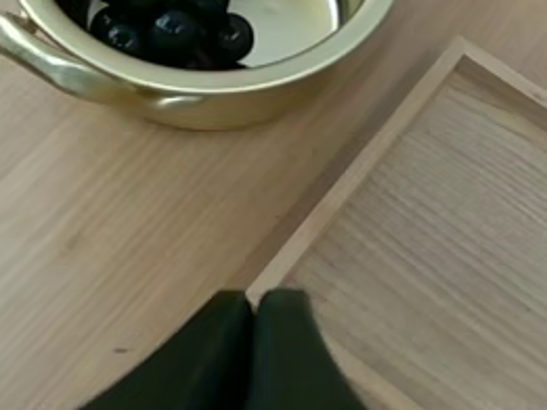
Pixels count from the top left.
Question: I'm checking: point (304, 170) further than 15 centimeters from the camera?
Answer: Yes

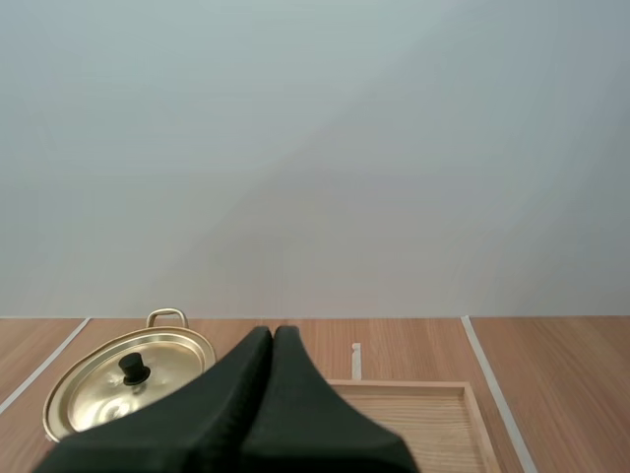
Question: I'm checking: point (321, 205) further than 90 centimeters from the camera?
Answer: No

